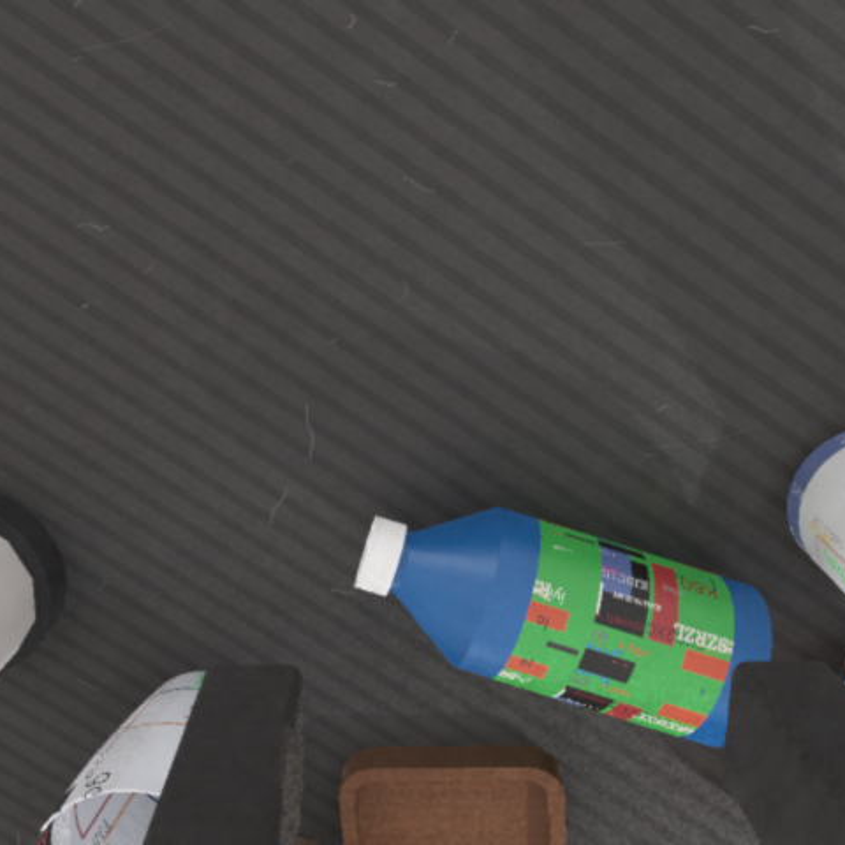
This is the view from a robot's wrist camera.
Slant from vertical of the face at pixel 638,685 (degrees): 83
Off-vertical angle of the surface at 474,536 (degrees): 18
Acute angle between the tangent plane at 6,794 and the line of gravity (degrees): 90
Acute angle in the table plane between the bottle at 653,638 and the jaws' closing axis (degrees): 17
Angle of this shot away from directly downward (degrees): 16
